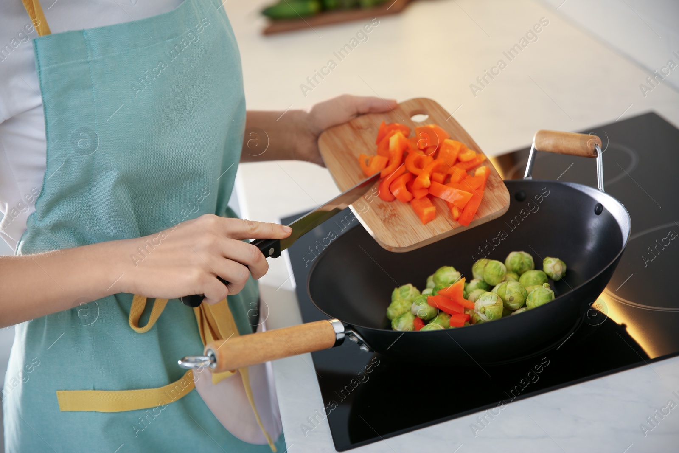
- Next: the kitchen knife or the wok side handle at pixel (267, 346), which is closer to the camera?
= wok side handle
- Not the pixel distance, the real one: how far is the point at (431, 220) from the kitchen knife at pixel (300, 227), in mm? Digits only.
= 151
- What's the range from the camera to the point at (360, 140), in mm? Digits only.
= 1004
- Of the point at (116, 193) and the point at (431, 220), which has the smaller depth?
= point at (116, 193)
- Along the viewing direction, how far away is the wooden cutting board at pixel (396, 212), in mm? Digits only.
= 895
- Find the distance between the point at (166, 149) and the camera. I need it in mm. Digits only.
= 785
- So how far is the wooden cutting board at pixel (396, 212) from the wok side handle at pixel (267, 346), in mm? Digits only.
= 267
